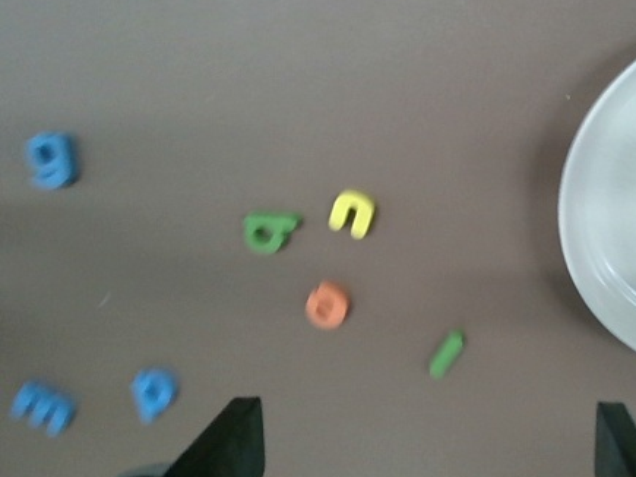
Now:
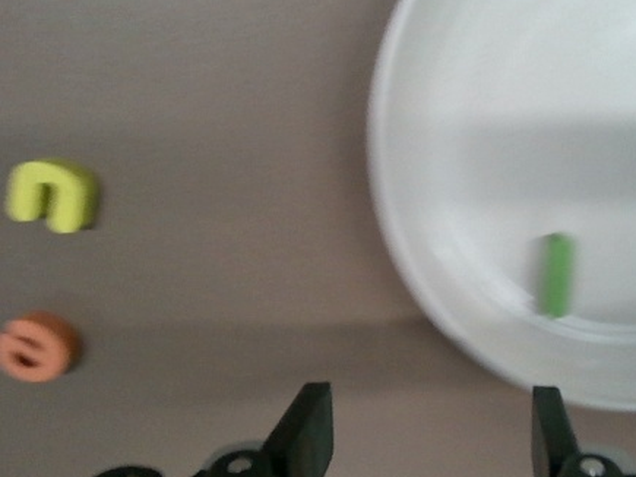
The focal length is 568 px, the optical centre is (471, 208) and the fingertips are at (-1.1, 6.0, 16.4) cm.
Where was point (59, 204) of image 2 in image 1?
[355, 220]
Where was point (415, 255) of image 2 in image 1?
[568, 232]
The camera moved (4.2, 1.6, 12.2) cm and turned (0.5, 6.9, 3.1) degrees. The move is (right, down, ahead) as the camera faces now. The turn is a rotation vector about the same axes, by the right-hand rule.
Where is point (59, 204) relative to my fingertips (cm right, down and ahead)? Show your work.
Match in image 1: (355, 220)
Lens distortion: small
Corrected for the turn = (355, 220) rotated by (-0.5, -6.9, -3.1) degrees = (283, 234)
Disparity in x = 283 − 59 = 224 px
Pixels from centre = 283 − 471 = -188 px
Depth = (focal length × move right − pixels from centre × move ahead) / disparity = (568 × 4.2 − (-188) × 12.2) / 224 = (2385.6 − (-2293.6)) / 224 = 4679.2 / 224 = 20.9 cm
Right of the camera ≈ -15.4 cm
Down from the camera ≈ -0.2 cm
From the fingertips = (right, down, depth) − fingertips = (-15.4, -0.2, 20.9) − (-1.1, 6.0, 16.4) = (-14.3, -6.2, 4.5) cm
Would the fingertips close on that exact spot? no
